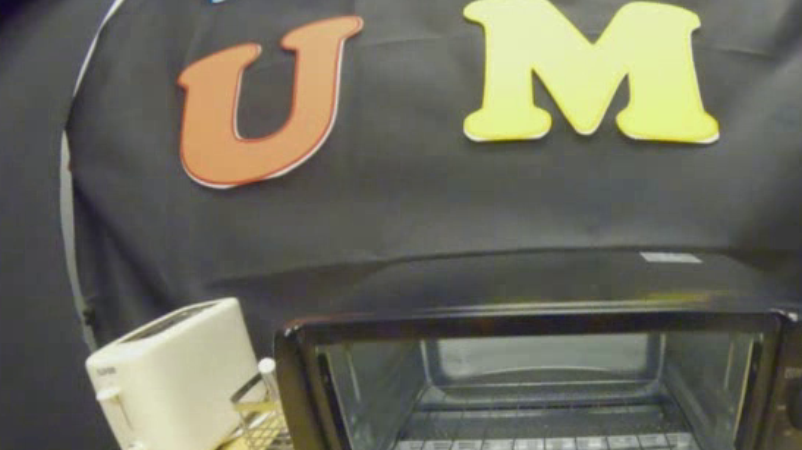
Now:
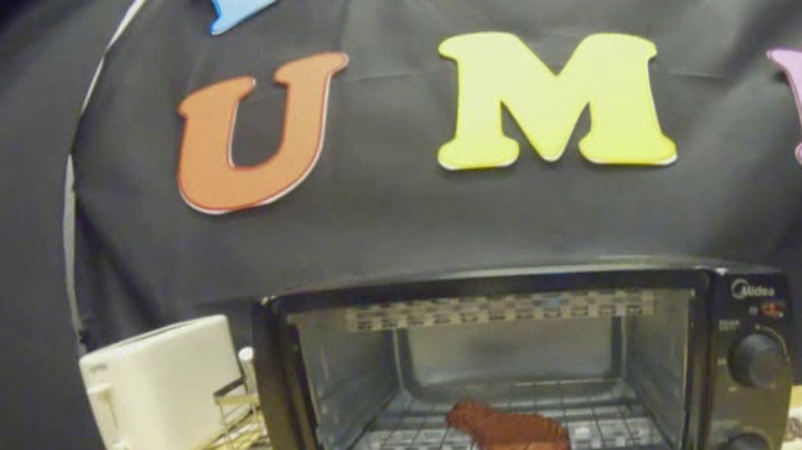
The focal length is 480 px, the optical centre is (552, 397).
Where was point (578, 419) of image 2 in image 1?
[616, 429]
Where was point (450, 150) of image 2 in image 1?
[477, 120]
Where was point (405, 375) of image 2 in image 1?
[433, 371]
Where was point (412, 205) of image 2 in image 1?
[435, 179]
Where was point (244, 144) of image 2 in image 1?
[250, 114]
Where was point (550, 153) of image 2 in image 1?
[585, 126]
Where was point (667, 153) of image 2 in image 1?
[709, 131]
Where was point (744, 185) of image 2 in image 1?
[787, 170]
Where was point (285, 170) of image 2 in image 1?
[296, 141]
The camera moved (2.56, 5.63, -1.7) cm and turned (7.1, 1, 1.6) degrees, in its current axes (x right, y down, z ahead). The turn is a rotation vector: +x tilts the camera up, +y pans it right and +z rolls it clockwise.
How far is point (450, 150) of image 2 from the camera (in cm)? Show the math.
In image 1: (477, 120)
Lens distortion: too large to triangulate
Estimated depth ≈ 57.2 cm
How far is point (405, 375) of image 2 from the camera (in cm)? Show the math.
In image 1: (433, 371)
Lens distortion: small
Corrected for the turn = (433, 371) rotated by (-7.1, -1, -1.6) degrees = (424, 434)
Shift in y = 434 - 375 = 59 px
Pixels from centre = 434 - 397 = 37 px
Depth = (focal length × move down - pixels from centre × move ahead) / shift = (480 × 5.63 - 37 × (-1.7)) / 59 = (2702.4 - (-62.9)) / 59 = 2765.3 / 59 = 46.9 cm
